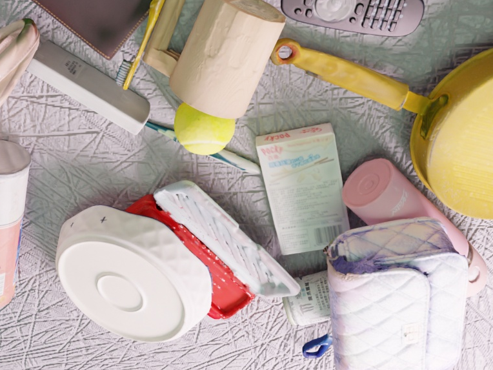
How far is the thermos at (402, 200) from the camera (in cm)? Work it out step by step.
Edges: (354, 170), (478, 292)
True size parallel to the image plane ≈ 19.5 cm
Apparent size = √((478 − 354)² + (292 − 170)²) = 174 px
Focal length ≈ 590 px
Depth = focal length × true size ÷ apparent size = 590 × 19.5 ÷ 174 = 66.1 cm
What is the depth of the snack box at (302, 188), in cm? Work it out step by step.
Edges: (293, 129), (315, 250)
True size parallel to the image plane ≈ 14.1 cm
Apparent size = √((315 − 293)² + (250 − 129)²) = 123 px
Depth = focal length × true size ÷ apparent size = 590 × 14.1 ÷ 123 = 67.6 cm
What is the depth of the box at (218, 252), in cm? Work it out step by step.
Edges: (126, 209), (299, 291)
True size parallel to the image plane ≈ 23.1 cm
Apparent size = √((299 − 126)² + (291 − 209)²) = 191 px
Depth = focal length × true size ÷ apparent size = 590 × 23.1 ÷ 191 = 71.4 cm
